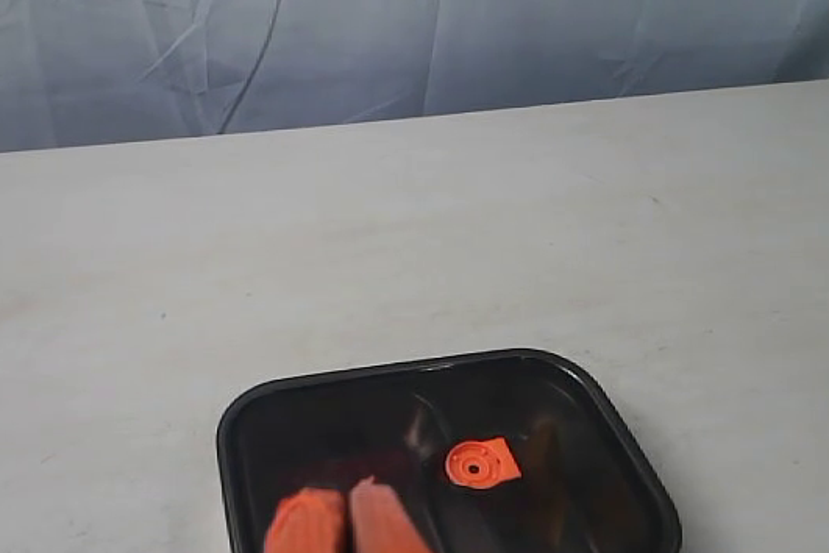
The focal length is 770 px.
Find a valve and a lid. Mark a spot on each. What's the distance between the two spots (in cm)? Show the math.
Valve: at (481, 463), depth ~ 40.8 cm
Lid: at (575, 467), depth ~ 44.9 cm
Offset across the image ~ 6.3 cm
Depth offset = 44.9 - 40.8 = 4.1 cm
Total distance = sqrt(offset across the image**2 + depth offset**2) = sqrt(6.3**2 + 4.1**2) = 7.5 cm
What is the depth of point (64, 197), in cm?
63.5
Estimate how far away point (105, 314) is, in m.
0.545
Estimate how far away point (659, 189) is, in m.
0.718
